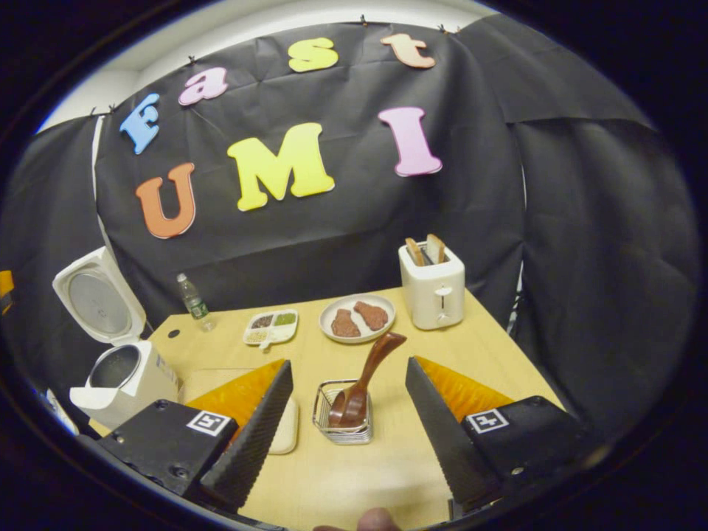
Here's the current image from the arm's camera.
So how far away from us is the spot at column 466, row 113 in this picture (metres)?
Depth: 0.67 metres.
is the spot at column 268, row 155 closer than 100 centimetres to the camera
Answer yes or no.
Yes
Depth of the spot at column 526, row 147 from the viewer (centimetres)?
I'd say 63 centimetres.
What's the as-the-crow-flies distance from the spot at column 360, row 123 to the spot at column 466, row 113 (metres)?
Just about 0.44 metres.
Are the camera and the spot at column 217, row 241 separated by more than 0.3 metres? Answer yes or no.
Yes
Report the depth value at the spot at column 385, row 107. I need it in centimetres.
It's about 68 centimetres away.
